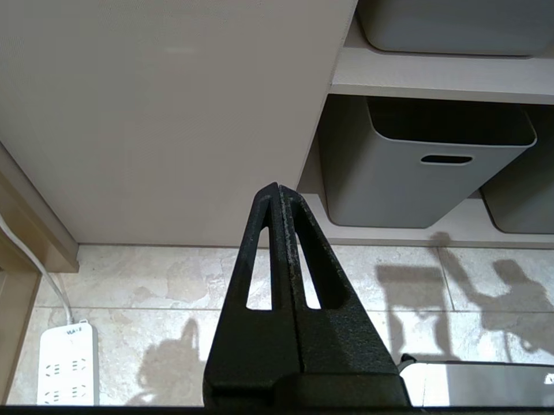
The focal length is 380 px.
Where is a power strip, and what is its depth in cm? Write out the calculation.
Position in the image: (67, 369)
Edge pixels: (38, 362), (97, 362)
Size in the image = 97 − 38 = 59 px
Real size ≈ 10.6 cm
Distance from the camera = focal length × real size / size in the image = 380 × 10.6 / 59 = 68.3 cm
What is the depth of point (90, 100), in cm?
43.6
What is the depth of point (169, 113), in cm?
45.7
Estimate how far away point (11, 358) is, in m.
0.698
